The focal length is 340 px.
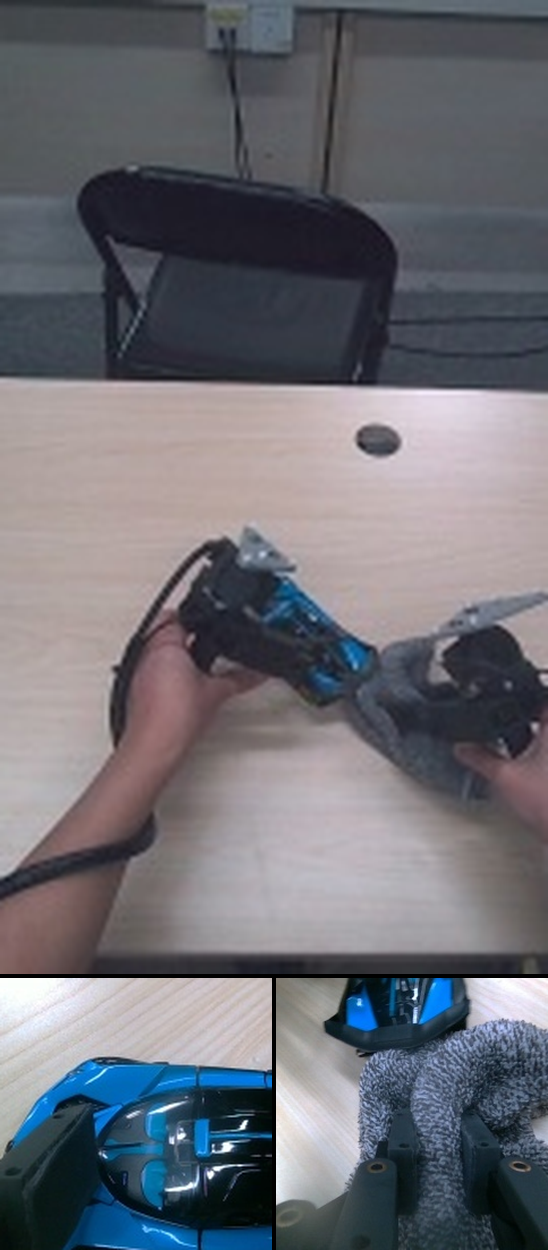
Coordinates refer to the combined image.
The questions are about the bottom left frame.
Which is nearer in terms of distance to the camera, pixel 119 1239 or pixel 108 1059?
pixel 119 1239

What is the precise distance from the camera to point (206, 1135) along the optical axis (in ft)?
0.31

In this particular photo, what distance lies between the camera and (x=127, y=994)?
168mm

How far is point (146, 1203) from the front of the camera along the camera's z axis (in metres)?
0.10

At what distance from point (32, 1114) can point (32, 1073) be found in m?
0.04

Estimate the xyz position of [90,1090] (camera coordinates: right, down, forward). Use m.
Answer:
(-0.014, -0.008, 0.119)

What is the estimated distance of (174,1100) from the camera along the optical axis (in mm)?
111

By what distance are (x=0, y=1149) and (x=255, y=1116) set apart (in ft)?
0.31

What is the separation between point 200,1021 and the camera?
6.24 inches

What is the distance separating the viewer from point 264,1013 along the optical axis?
15.9 centimetres

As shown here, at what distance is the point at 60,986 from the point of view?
0.566ft

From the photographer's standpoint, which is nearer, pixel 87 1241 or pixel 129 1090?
pixel 87 1241

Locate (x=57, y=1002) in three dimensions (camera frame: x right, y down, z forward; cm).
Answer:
(-3.6, -5.3, 16.8)

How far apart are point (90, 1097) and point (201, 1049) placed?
6.0 centimetres

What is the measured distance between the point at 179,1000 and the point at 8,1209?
0.428ft

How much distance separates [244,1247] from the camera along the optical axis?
0.09 metres

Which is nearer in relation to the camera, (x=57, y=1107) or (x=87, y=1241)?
(x=87, y=1241)
